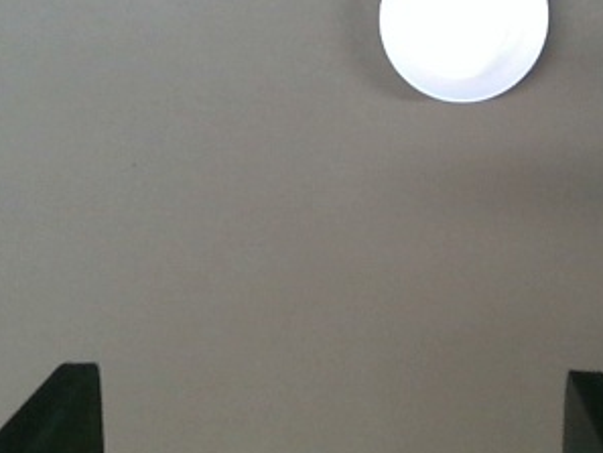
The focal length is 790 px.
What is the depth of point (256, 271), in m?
0.64
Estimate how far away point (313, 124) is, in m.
0.62
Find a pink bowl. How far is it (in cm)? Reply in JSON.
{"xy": [461, 15], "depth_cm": 59.9}
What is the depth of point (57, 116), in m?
0.62
